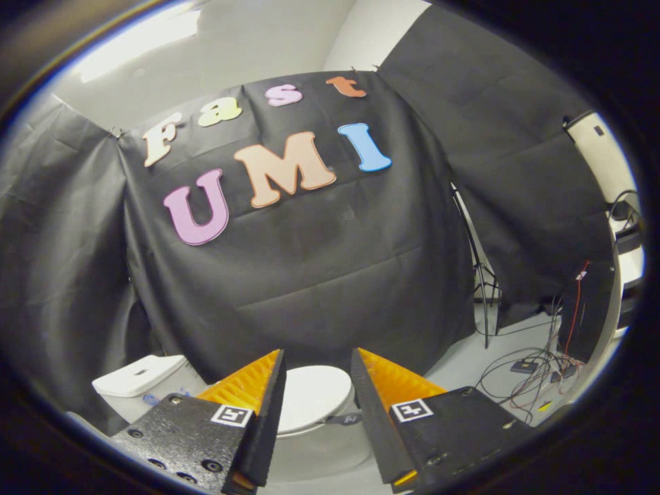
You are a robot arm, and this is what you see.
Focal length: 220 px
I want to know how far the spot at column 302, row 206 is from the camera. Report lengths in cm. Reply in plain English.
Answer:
The range from the camera to the spot at column 302, row 206 is 82.4 centimetres.
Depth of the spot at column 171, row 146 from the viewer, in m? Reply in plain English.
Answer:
From the lens, the spot at column 171, row 146 is about 0.760 metres away.
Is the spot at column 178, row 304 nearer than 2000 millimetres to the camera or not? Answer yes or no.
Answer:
Yes.
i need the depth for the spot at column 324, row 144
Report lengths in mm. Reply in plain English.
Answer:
The spot at column 324, row 144 has a depth from the camera of 848 millimetres.
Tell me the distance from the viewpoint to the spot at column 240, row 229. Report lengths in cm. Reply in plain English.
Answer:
The spot at column 240, row 229 appears at a camera distance of 79.0 centimetres.
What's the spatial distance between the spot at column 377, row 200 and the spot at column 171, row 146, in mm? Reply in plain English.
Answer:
Between the spot at column 377, row 200 and the spot at column 171, row 146, the distance is 1032 millimetres.
